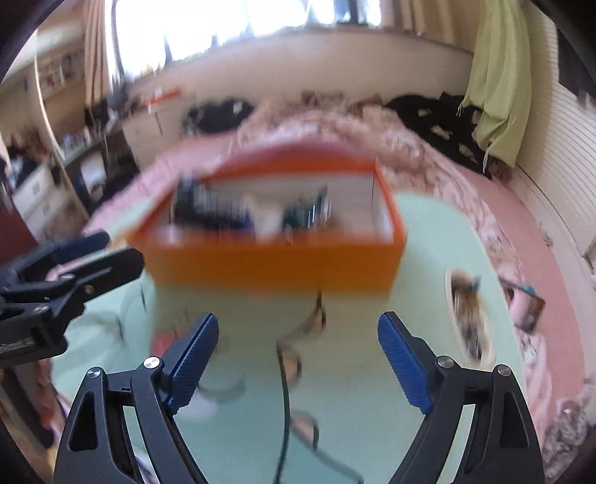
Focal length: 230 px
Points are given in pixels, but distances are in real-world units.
I want to know how far point (362, 429) is from point (321, 124). No need to be exact.
~76 centimeters
I want to know how far point (341, 128) is from point (322, 82). No need to be exact.
~79 centimeters
I want to know how far point (213, 111) is from point (360, 334). No need to be exact.
~165 centimeters
